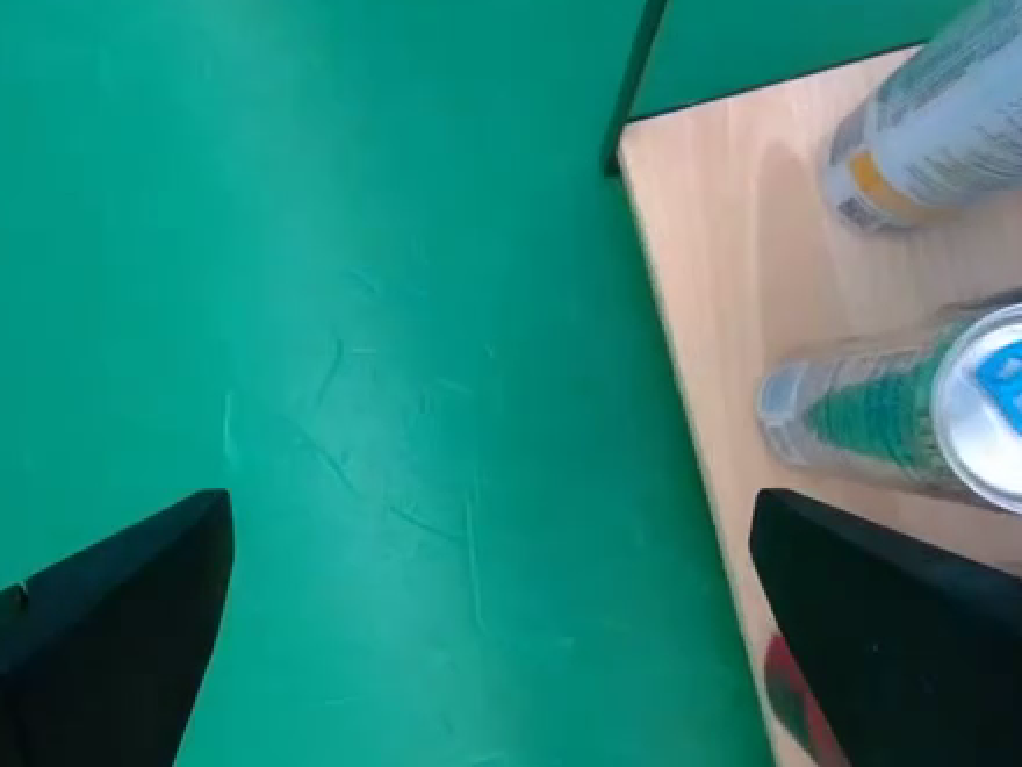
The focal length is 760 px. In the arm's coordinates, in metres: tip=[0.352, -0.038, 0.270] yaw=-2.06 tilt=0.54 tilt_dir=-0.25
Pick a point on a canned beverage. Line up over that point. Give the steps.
Canned beverage: pixel (786, 691)
Where the gripper would land: (524, 528)
Offset right in the image ≈ 0.100 m
Offset up in the image ≈ -0.062 m
Image right, in the arm's axes = (cos(yaw), sin(yaw)) = (cos(-2.06), sin(-2.06)) = (-0.470, -0.883)
Image up, in the arm's axes = (-sin(yaw), cos(yaw)) = (0.883, -0.470)
Move = offset right · image right + offset up · image up = 0.100 · (-0.470, -0.883) + (-0.062) · (0.883, -0.470) = (-0.102, -0.059) m
Target = tip + move = (0.352, -0.038) + (-0.102, -0.059) = (0.250, -0.097) m
Distance to move = √((-0.102)² + (-0.059)²) = 0.118 m
Lined up before moving (within 0.02 m)? 0.118 ≥ 0.02, so no
